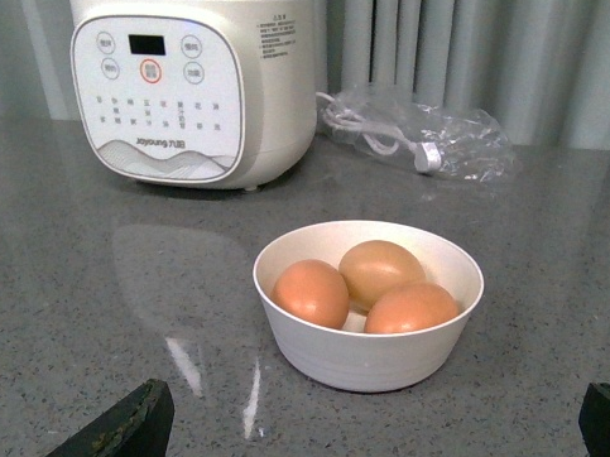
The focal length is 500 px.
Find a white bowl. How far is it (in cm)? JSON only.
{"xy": [346, 359], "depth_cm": 22.7}
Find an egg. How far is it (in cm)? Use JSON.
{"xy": [310, 289], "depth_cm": 26.0}
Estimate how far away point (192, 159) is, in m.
0.427
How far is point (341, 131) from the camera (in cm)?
63.5
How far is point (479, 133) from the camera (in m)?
0.526
